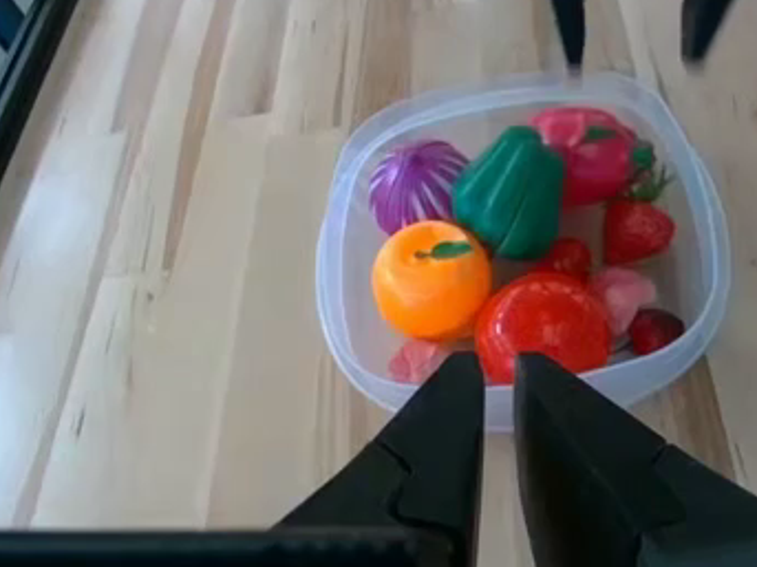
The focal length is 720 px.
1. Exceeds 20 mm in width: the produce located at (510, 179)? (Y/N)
Y
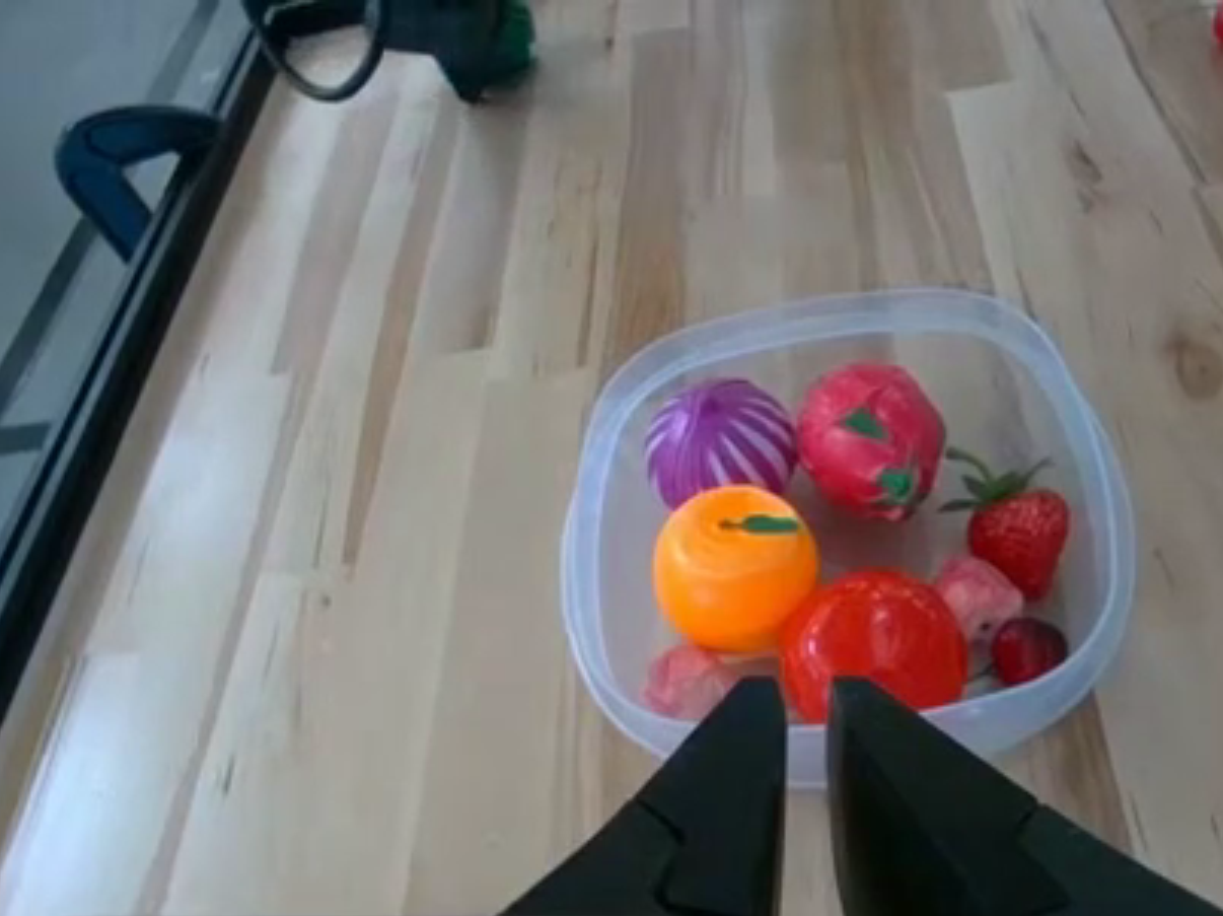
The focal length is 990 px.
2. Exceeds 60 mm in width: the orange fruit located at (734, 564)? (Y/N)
N
